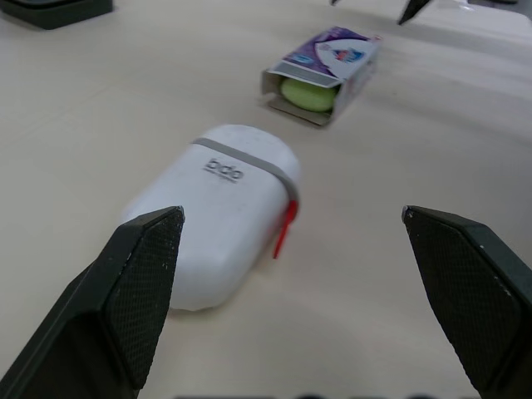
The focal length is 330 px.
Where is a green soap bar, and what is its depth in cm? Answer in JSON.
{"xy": [314, 99], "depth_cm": 26.5}
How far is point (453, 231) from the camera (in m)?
0.08
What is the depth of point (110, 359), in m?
0.06
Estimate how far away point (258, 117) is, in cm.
27.2
